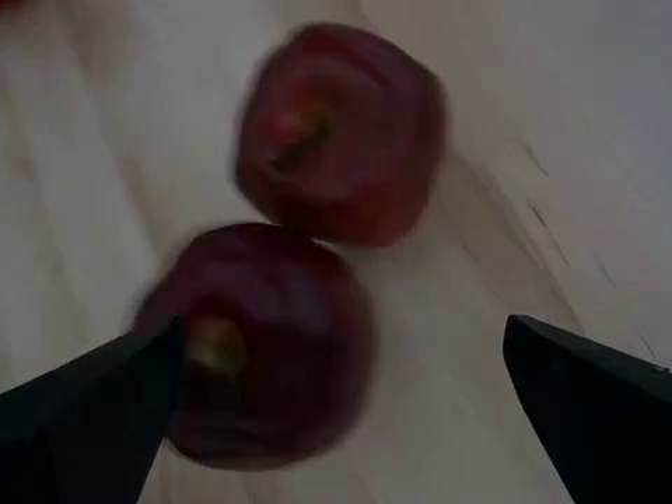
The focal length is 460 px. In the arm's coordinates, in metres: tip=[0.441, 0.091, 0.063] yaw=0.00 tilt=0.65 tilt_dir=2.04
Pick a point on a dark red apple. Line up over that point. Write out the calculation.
Dark red apple: pixel (263, 293)
Where the gripper would land: (361, 334)
Offset right in the image ≈ -0.022 m
Offset up in the image ≈ 0.010 m
Image right, in the arm's axes = (cos(yaw), sin(yaw)) = (cos(0.00), sin(0.00)) = (1.000, 0.000)
Image up, in the arm's axes = (-sin(yaw), cos(yaw)) = (0.000, 1.000)
Move = offset right × image right + offset up × image up = -0.022 × (1.000, 0.000) + 0.010 × (0.000, 1.000) = (-0.022, 0.010) m
New position = tip + move = (0.441, 0.091) + (-0.022, 0.010) = (0.419, 0.101) m
Length of the move = √((-0.022)² + 0.010²) = 0.024 m
Already lined up (within 0.02 m)? 0.024 ≥ 0.02, so no
